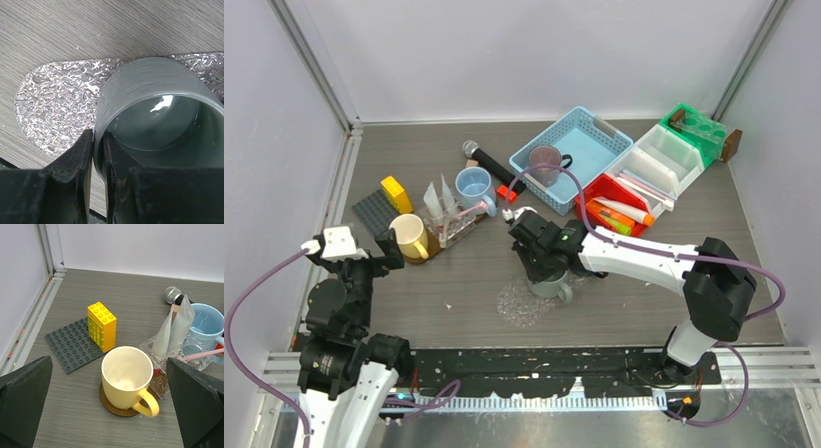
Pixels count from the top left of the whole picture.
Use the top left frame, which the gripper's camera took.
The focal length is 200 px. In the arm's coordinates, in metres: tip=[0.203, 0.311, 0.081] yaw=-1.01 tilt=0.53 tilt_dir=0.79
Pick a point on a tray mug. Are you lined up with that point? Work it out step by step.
Tray mug: at (163, 107)
Where the gripper would land: (107, 105)
Offset right in the image ≈ 0.056 m
Offset up in the image ≈ 0.006 m
Image right, in the arm's axes = (cos(yaw), sin(yaw)) = (cos(-1.01), sin(-1.01)) = (0.532, -0.847)
Image up, in the arm's axes = (-sin(yaw), cos(yaw)) = (0.847, 0.532)
Move = offset right · image right + offset up · image up = 0.056 · (0.532, -0.847) + 0.006 · (0.847, 0.532) = (0.035, -0.044) m
Goal = tip + move = (0.203, 0.311) + (0.035, -0.044) = (0.238, 0.267) m
Distance to move = √(0.035² + (-0.044)²) = 0.056 m
Lined up (within 0.02 m)? 0.056 ≥ 0.02, so no
